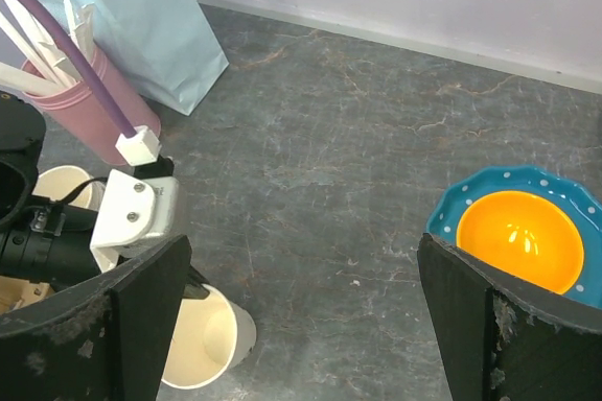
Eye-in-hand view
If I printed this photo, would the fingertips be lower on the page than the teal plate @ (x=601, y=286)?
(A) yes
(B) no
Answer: B
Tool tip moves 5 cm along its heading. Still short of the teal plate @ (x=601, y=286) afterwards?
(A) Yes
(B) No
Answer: A
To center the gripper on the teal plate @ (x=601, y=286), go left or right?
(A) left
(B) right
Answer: B
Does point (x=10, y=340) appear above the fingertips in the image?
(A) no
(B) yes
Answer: A
